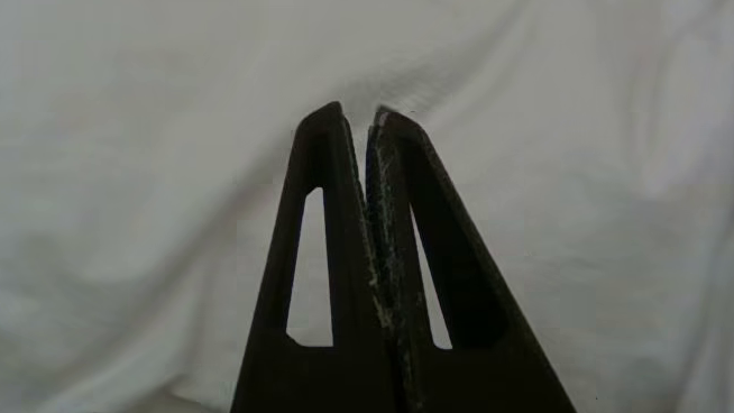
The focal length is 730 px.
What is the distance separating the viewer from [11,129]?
1.018ft

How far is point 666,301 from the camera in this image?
1.147 feet

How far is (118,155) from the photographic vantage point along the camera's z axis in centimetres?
31.9

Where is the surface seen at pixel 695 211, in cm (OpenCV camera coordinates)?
(14.9, 0.2, 34.2)

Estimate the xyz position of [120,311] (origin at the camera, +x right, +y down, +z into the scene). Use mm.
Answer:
(-112, 48, 324)

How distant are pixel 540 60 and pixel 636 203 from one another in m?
0.079

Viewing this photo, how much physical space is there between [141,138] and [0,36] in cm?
8.3

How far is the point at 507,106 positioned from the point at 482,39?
36 mm

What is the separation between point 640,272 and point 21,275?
27.7 cm

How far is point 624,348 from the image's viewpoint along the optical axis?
0.351 metres

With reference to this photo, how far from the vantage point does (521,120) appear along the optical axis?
0.334 meters

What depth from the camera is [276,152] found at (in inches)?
12.58

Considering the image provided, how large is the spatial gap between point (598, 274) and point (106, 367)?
22.8cm

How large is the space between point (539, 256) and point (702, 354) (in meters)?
0.098

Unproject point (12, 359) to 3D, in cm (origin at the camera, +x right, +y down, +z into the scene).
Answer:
(-16.0, 6.9, 31.9)

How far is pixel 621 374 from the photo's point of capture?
1.174 feet

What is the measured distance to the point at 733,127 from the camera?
1.140ft

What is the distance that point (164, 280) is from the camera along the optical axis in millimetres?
326
